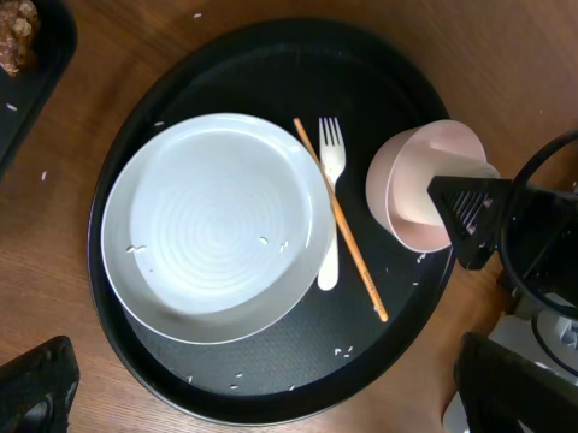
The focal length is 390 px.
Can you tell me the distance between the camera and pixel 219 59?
289mm

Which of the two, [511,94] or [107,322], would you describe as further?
[511,94]

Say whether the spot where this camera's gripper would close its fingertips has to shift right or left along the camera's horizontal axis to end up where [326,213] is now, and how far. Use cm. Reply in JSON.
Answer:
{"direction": "right", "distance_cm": 3.8}

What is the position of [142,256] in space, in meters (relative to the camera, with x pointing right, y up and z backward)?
(-0.114, -0.031, -0.298)

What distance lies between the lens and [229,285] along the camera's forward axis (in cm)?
33.9

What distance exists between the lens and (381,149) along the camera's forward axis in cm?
37.1

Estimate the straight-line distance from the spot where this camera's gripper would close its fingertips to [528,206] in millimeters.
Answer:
226

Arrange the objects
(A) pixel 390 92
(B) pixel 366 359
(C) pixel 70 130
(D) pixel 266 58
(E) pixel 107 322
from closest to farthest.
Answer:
(C) pixel 70 130, (E) pixel 107 322, (D) pixel 266 58, (A) pixel 390 92, (B) pixel 366 359

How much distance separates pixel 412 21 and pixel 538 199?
0.690 feet

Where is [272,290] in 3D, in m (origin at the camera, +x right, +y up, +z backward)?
(-0.015, -0.067, -0.357)

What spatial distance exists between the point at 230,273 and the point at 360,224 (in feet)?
0.45

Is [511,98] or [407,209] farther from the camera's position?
[511,98]

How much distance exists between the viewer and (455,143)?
1.177 feet

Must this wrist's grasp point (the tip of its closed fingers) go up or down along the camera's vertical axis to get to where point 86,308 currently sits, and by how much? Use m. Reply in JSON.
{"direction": "down", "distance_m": 0.037}

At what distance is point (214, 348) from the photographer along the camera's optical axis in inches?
13.70

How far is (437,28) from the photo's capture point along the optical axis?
38.1 cm

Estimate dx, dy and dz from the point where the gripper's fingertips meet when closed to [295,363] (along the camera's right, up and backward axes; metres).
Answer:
(0.012, -0.115, -0.299)

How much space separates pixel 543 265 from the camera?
25.4cm

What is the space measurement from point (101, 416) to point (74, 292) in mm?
115

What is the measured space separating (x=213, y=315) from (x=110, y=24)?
23.8cm

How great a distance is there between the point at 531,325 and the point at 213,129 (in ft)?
1.52

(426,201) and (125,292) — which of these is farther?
(426,201)

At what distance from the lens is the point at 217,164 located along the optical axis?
0.31 meters

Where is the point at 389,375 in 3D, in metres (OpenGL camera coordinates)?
(0.118, -0.188, -0.463)

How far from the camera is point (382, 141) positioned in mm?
376

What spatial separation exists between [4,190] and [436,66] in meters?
0.39

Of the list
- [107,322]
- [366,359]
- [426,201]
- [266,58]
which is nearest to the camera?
[107,322]
